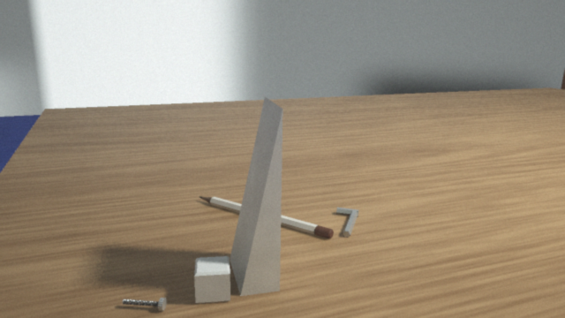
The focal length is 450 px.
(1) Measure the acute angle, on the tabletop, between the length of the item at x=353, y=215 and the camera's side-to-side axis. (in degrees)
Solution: About 73°
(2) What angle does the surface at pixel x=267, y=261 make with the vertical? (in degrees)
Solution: About 0°
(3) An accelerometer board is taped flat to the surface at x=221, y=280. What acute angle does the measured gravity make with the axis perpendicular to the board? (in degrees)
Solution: About 90°
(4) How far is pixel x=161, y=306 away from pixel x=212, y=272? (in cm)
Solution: About 3 centimetres
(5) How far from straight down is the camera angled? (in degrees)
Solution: About 74°
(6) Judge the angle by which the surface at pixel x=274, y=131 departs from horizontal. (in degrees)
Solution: About 79°
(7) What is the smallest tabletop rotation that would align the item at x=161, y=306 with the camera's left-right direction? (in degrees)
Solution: About 5°
